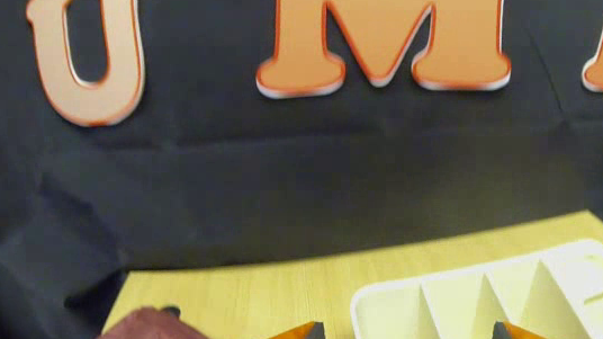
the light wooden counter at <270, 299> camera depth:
59.8 centimeters
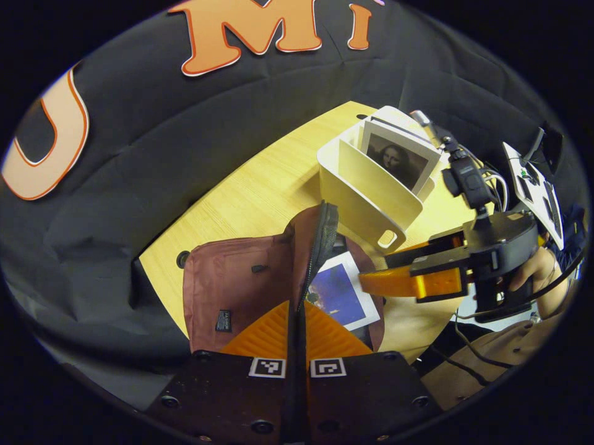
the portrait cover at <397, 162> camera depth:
36.6 centimeters
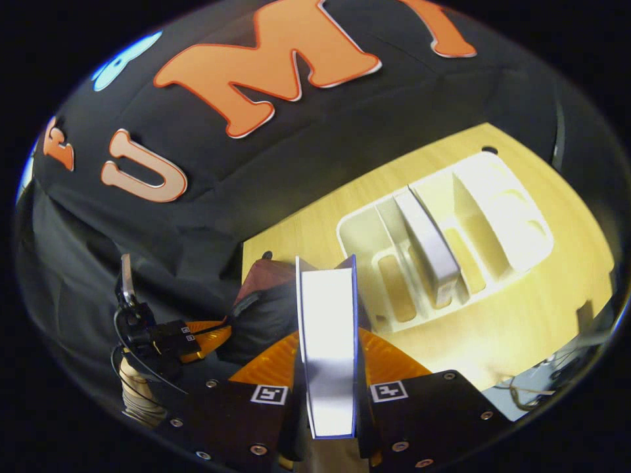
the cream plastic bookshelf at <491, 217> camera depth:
25.5 centimeters
